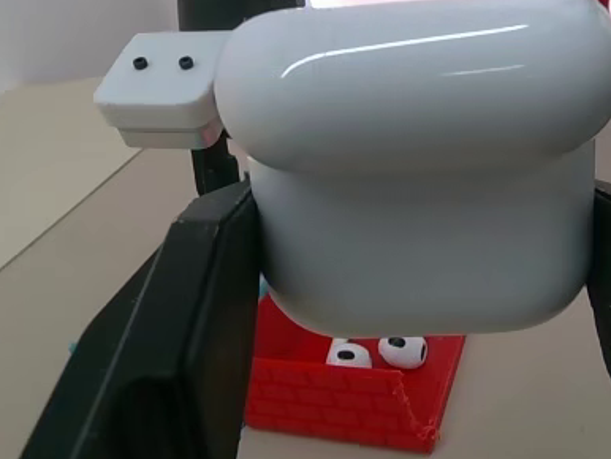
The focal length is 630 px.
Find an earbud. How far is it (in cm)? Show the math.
Location: (402, 352)
Edges: (380, 353), (426, 353)
Span in pixels = 426 − 380 = 46 px
Real span ≈ 1.7 cm
Distance from the camera = focal length × real span ÷ span in pixels = 630 × 1.7 ÷ 46 = 23.3 cm
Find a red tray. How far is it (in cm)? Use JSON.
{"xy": [388, 407], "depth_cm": 20.4}
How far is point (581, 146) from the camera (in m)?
0.084
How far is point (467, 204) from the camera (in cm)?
8.7
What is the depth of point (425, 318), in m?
0.092
